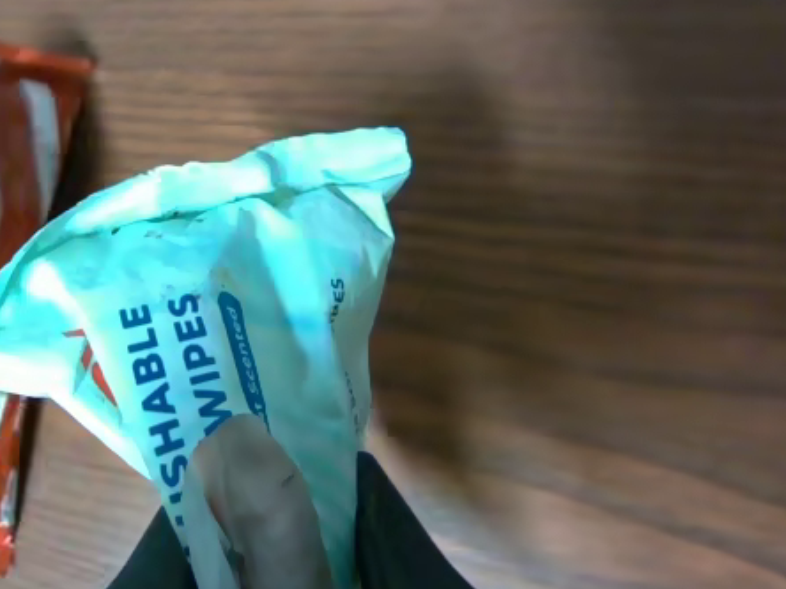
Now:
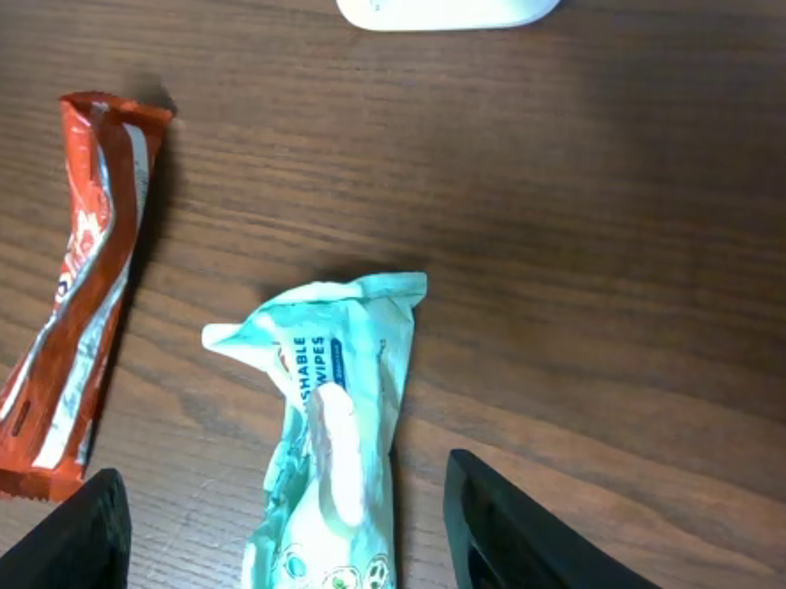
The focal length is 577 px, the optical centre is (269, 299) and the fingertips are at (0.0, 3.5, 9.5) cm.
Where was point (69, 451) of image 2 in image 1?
out of view
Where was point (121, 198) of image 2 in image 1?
[13, 181]
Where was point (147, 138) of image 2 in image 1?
[58, 98]
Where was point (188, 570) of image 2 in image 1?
out of view
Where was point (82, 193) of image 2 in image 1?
out of view
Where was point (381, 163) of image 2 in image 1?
[365, 105]
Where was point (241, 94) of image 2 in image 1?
[177, 29]
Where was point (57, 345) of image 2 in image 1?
out of view
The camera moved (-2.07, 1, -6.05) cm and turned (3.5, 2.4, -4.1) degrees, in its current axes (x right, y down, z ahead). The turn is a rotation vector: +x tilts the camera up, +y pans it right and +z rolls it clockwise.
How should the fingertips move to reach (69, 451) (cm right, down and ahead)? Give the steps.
In image 1: out of view, so can't triangulate
Depth ≈ 23.3 cm
Right of the camera = (x − centre x) × depth / focal length = (69 − 269) × 23.3 / 577 = -8.1 cm
Down from the camera = (y − centre y) × depth / focal length = (451 − 299) × 23.3 / 577 = 6.1 cm
Offset = (right, down, depth) − fingertips = (-8.1, 6.1, 23.3) − (0.0, 3.5, 9.5) = (-8.1, 2.6, 13.8) cm
Would closing now pinch that exact spot? no
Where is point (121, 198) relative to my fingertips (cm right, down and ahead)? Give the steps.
In image 1: (13, 181)
Lens distortion: small
With the camera's turn undone = (13, 181) rotated by (-3.5, -2.4, 4.1) degrees = (-5, 196)
Disparity in x = -5 − 121 = -126 px
Pixels from centre = -5 − 269 = -274 px
Depth = (focal length × move right − pixels from centre × move ahead) / disparity = (577 × (-2.07) − (-274) × (-6.05)) / (-126) = (-1194.39 − 1657.7) / (-126) = -2852.09 / (-126) = 22.6 cm
Right of the camera = (x − centre x) × depth / focal length = (121 − 269) × 22.6 / 577 = -5.8 cm
Down from the camera = (y − centre y) × depth / focal length = (198 − 299) × 22.6 / 577 = -4.0 cm
Offset = (right, down, depth) − fingertips = (-5.8, -4.0, 22.6) − (0.0, 3.5, 9.5) = (-5.8, -7.5, 13.1) cm
Would closing now pinch that exact spot? no
